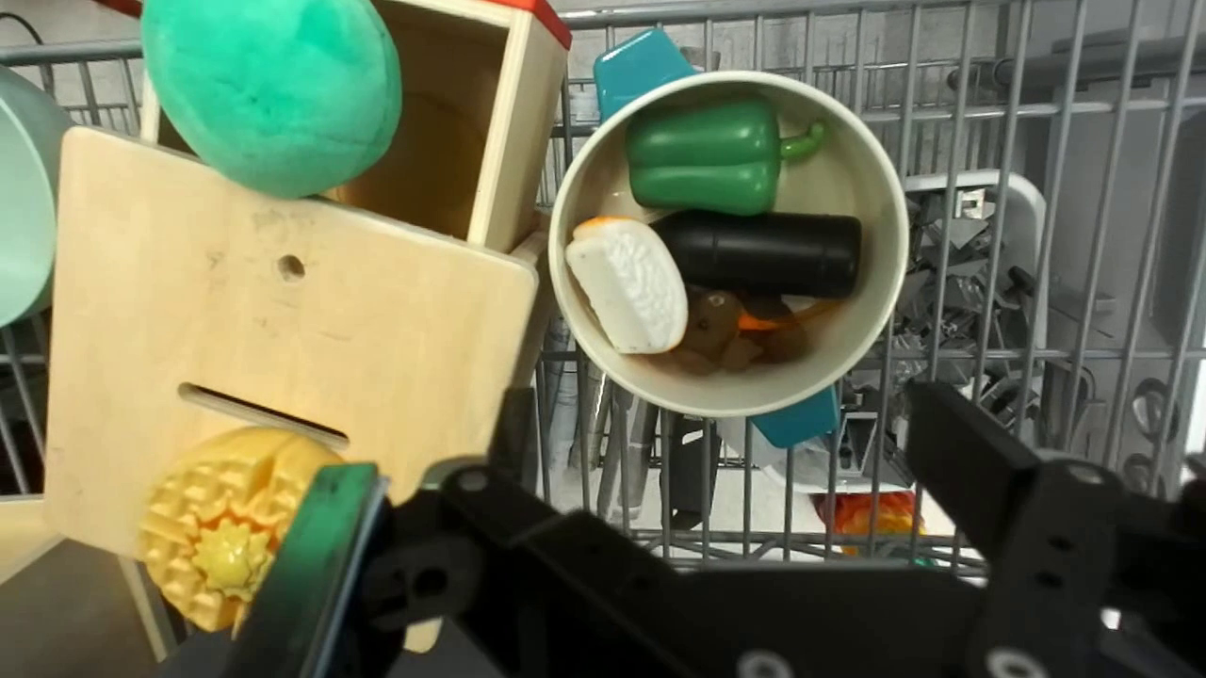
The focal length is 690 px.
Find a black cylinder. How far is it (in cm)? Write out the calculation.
Location: (772, 252)
Opposite edges: (670, 252), (861, 257)
Span in the image = √((861 − 670)² + (257 − 252)²) = 191 px
Physical span ≈ 7.4 cm
Distance = focal length × physical span ÷ span in the image = 690 × 7.4 ÷ 191 = 26.7 cm
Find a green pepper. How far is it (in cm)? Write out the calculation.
Location: (704, 161)
Opposite edges: (627, 156), (806, 156)
Span in the image = 806 − 627 = 179 px
Physical span ≈ 6.9 cm
Distance = focal length × physical span ÷ span in the image = 690 × 6.9 ÷ 179 = 26.6 cm
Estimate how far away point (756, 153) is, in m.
0.250
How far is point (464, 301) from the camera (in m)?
0.211
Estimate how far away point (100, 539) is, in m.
0.253
